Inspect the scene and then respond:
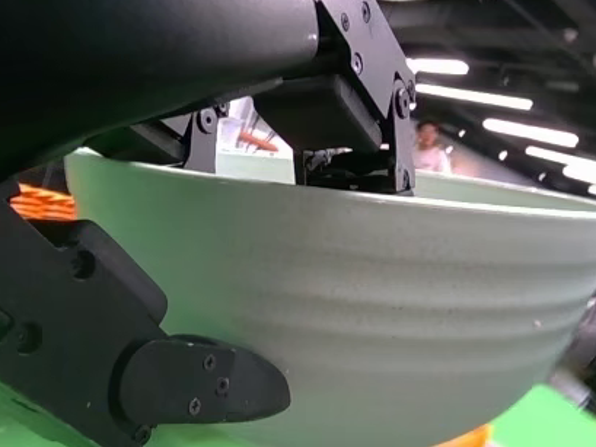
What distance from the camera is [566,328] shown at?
0.159m

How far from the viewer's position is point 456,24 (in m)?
4.347

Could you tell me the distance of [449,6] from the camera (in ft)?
14.467

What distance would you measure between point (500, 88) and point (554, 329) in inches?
203.97

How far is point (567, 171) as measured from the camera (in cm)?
482.9

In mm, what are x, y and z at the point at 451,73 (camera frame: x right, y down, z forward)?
(1369, -1343, 5022)

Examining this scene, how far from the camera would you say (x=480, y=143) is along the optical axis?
5.011 meters

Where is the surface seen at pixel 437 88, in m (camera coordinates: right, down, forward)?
(1.254, -1.215, 5.045)

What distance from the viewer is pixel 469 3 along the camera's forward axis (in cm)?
429.3

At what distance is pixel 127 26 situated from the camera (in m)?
0.074

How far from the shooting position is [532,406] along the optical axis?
0.678m

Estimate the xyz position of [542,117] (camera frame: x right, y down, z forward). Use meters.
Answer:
(2.133, -0.928, 4.843)

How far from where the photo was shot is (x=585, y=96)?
15.595 ft

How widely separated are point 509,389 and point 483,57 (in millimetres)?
5158
